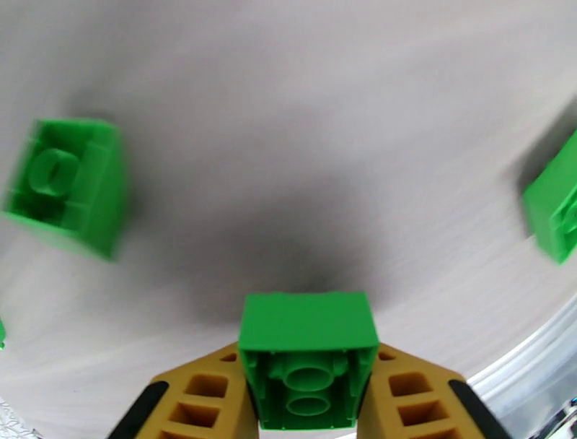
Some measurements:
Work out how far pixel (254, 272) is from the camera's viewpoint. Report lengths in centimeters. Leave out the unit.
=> 9.3
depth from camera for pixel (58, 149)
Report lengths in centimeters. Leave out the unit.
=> 6.3
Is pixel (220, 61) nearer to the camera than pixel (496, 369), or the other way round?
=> pixel (220, 61)
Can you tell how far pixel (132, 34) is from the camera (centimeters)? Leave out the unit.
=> 6.3
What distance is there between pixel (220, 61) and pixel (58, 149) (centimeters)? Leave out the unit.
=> 5.3
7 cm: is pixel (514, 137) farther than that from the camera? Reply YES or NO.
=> YES
